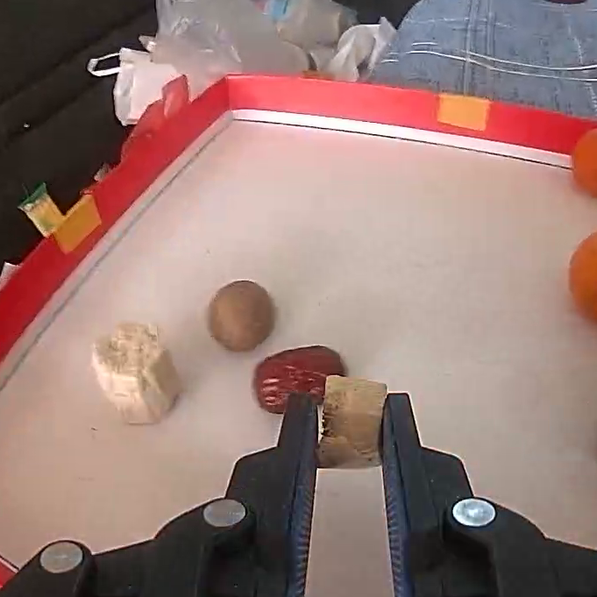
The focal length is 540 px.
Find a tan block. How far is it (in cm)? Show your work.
Position in the image: (351, 434)
Opposite edges: (349, 467), (356, 377)
Size in the image = sqrt((356 - 349)^2 + (467 - 377)^2) = 90 px
Physical size ≈ 2.0 cm
Distance = focal length * physical size / size in the image = 540 * 2.0 / 90 = 12.0 cm
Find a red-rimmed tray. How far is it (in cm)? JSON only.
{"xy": [353, 105], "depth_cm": 27.8}
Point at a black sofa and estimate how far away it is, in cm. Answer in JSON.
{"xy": [3, 96], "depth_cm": 75.3}
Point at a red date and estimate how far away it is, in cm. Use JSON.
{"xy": [298, 374], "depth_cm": 15.4}
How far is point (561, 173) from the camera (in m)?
0.254
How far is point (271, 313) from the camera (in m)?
0.176
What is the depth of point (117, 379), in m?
0.143
